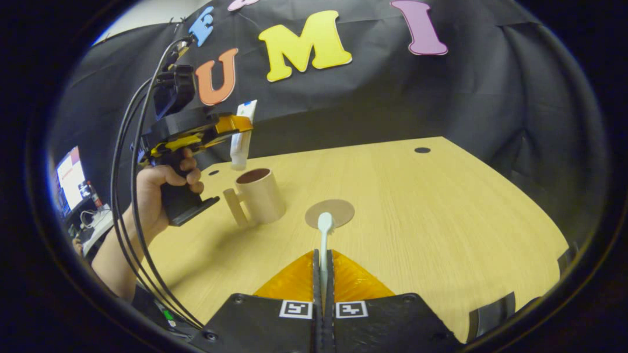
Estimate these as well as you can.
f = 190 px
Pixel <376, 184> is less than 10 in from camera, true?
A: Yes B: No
B
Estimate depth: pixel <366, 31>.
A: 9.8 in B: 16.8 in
B
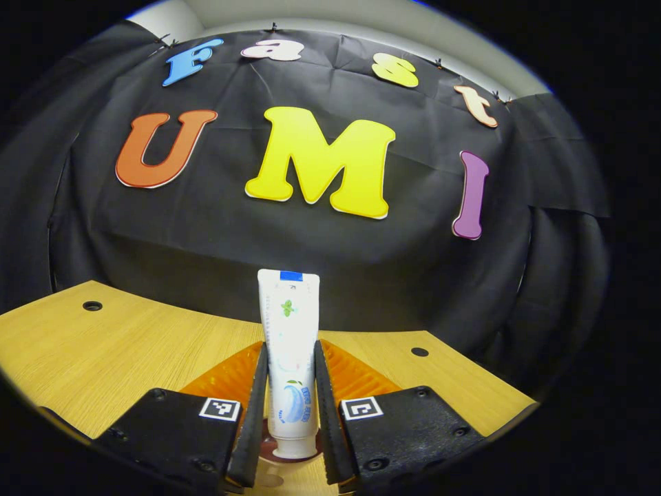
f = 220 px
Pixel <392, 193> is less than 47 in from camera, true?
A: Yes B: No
A
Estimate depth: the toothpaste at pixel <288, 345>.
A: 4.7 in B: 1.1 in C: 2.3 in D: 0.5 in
A
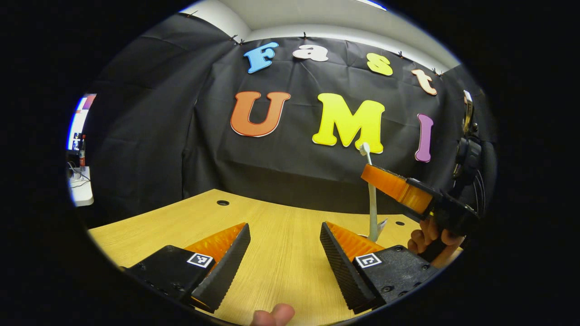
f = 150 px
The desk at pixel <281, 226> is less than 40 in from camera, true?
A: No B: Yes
B
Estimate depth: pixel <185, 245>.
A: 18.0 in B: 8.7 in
B
